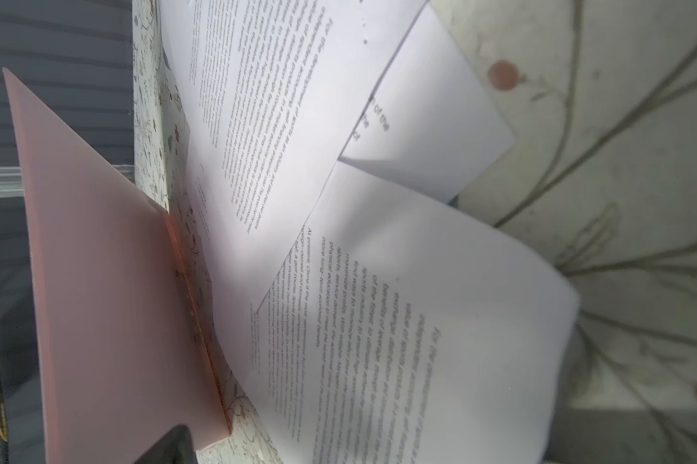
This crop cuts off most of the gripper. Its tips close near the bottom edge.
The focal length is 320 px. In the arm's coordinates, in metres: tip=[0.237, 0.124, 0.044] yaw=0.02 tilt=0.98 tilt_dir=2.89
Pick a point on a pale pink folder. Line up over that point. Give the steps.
Pale pink folder: at (128, 381)
Going straight down, the gripper lands at: (414, 396)
Offset right in the image ≈ -0.198 m
Offset up in the image ≈ -0.070 m (measured parallel to the ground, though from here the point appears above the landing spot)
Image right, in the arm's axes = (cos(yaw), sin(yaw)) = (cos(0.02), sin(0.02)) = (1.000, 0.020)
Image up, in the arm's axes = (-sin(yaw), cos(yaw)) = (-0.020, 1.000)
Move = offset right × image right + offset up × image up = -0.198 × (1.000, 0.020) + (-0.070) × (-0.020, 1.000) = (-0.197, -0.074) m
Goal = tip + move = (0.237, 0.124) + (-0.197, -0.074) = (0.040, 0.050) m
Distance to move = √((-0.197)² + (-0.074)²) = 0.210 m
Lined up already (within 0.02 m)? 0.210 ≥ 0.02, so no
